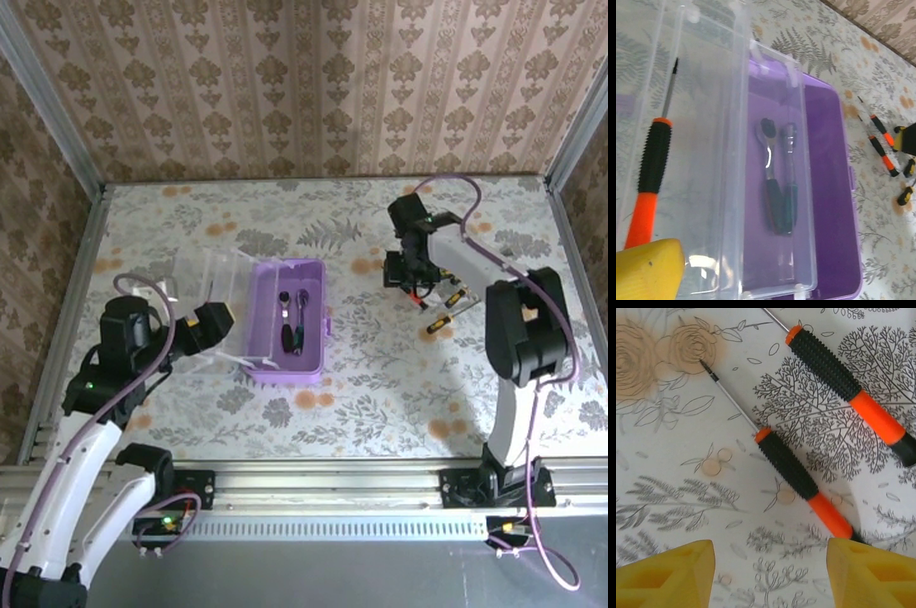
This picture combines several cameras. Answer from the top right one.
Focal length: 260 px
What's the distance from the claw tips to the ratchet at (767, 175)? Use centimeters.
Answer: 23.7 centimeters
